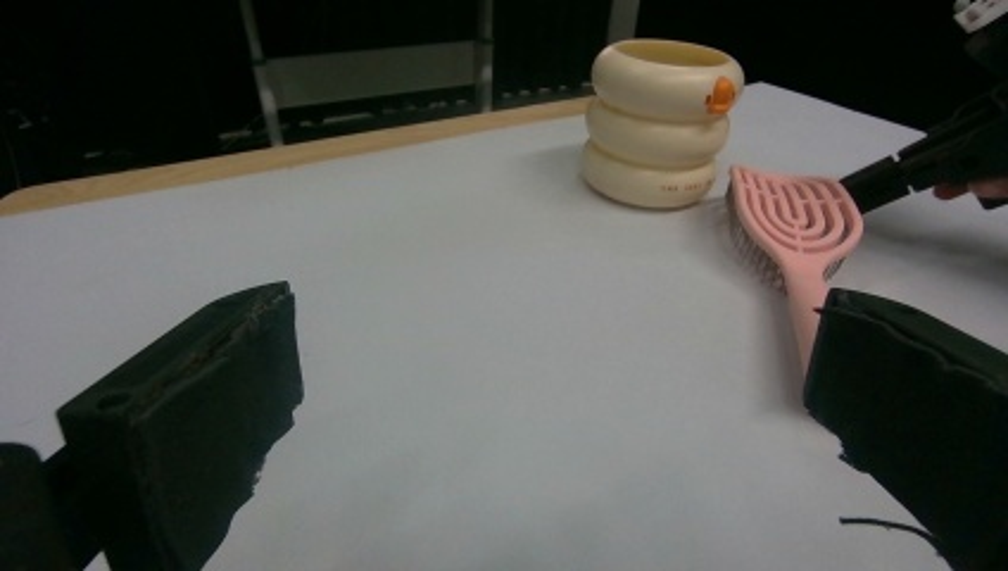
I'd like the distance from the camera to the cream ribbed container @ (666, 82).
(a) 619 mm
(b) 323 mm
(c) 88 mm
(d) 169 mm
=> b
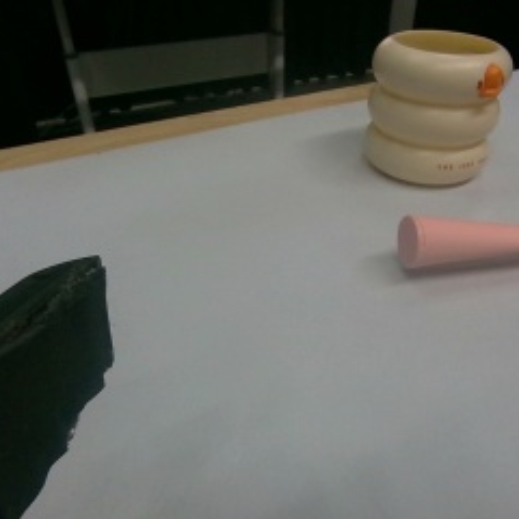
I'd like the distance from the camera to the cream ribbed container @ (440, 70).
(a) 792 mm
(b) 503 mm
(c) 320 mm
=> c
